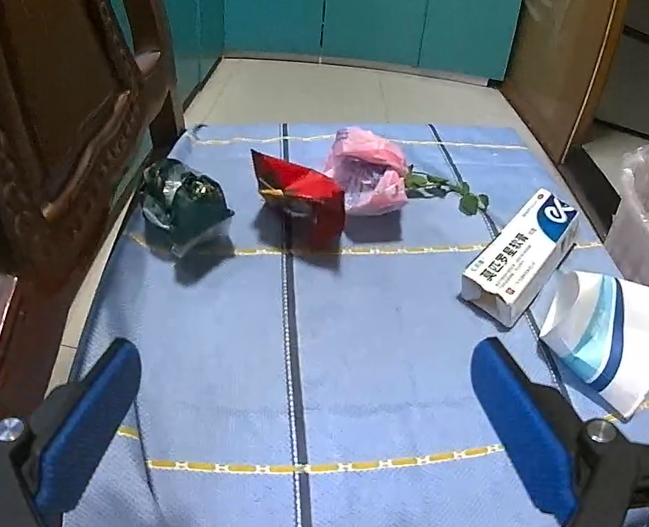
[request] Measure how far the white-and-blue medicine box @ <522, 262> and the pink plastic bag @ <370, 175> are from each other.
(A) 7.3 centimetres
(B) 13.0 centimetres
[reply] (B) 13.0 centimetres
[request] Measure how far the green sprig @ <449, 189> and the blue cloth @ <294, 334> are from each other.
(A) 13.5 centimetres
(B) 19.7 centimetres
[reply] (B) 19.7 centimetres
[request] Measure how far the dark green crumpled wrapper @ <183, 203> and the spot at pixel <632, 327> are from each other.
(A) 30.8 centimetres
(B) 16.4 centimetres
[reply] (A) 30.8 centimetres
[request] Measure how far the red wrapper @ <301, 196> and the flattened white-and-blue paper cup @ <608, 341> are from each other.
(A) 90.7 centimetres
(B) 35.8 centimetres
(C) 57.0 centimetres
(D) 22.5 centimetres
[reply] (D) 22.5 centimetres
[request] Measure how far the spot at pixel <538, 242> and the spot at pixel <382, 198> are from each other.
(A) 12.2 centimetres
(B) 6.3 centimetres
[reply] (A) 12.2 centimetres
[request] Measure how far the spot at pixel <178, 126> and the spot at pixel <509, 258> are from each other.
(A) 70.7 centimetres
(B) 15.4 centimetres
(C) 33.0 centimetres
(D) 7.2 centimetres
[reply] (C) 33.0 centimetres
